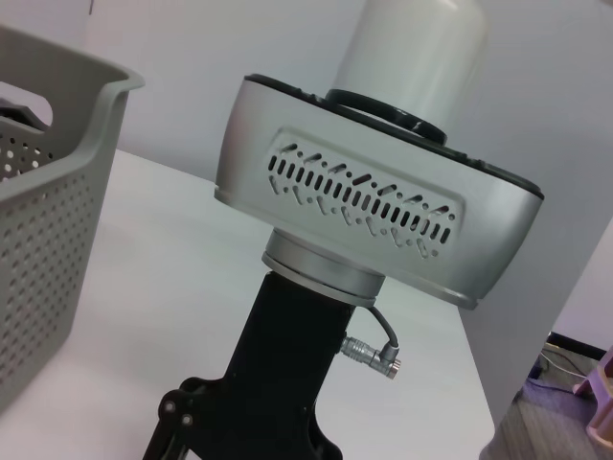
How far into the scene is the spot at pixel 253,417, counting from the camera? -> 24.5 cm
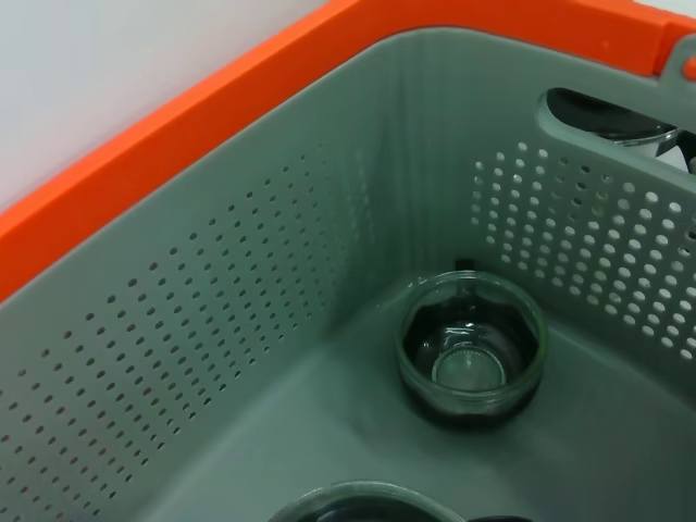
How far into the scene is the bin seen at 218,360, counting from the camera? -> 32.3 cm
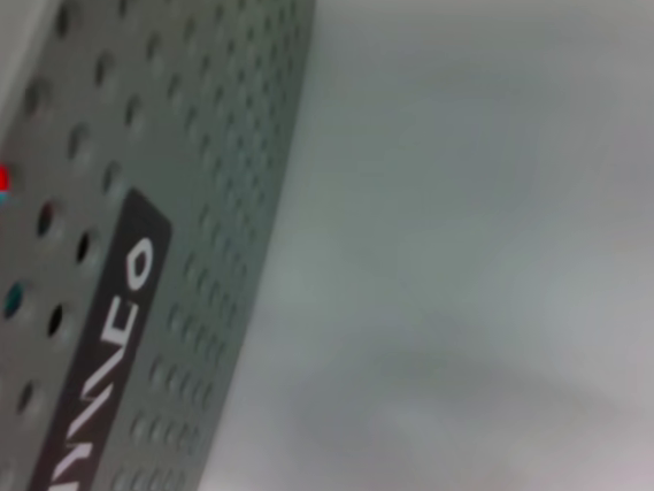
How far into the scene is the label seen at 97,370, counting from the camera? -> 10.2 cm
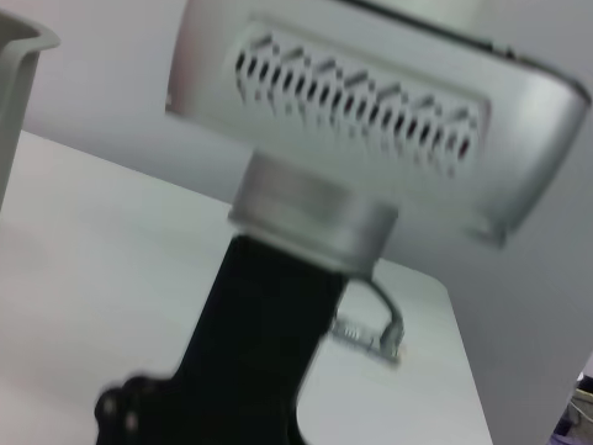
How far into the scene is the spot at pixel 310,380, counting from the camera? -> 53.2 cm
